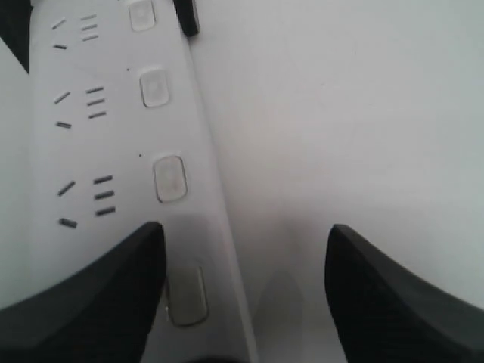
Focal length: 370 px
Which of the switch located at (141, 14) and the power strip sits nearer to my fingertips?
the power strip
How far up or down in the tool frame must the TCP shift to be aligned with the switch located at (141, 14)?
up: 79 mm
